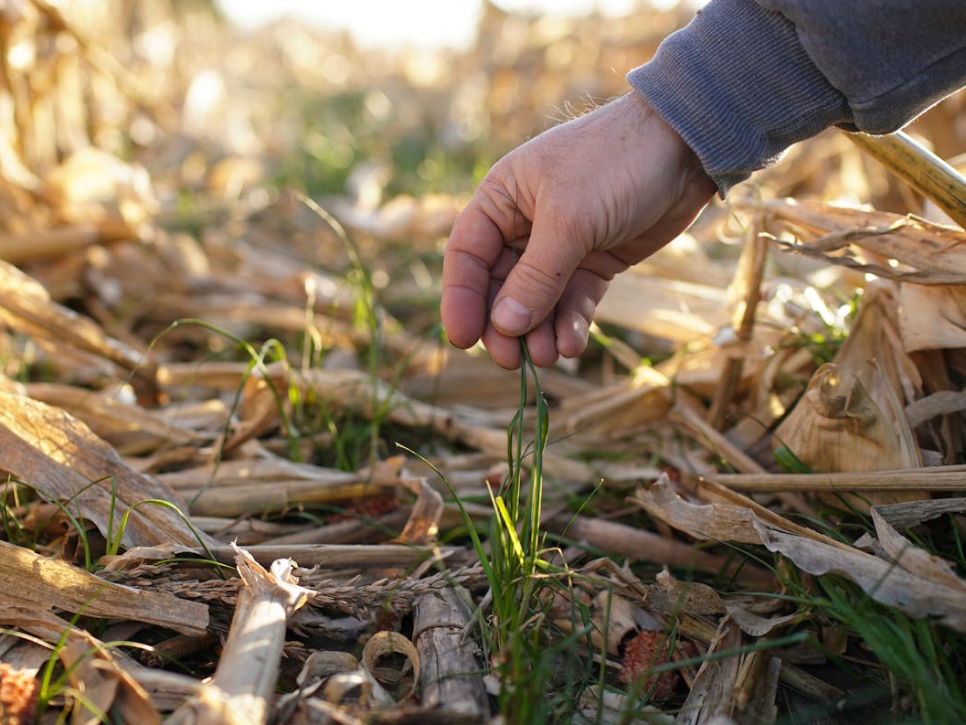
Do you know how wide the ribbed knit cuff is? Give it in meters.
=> About 0.087m
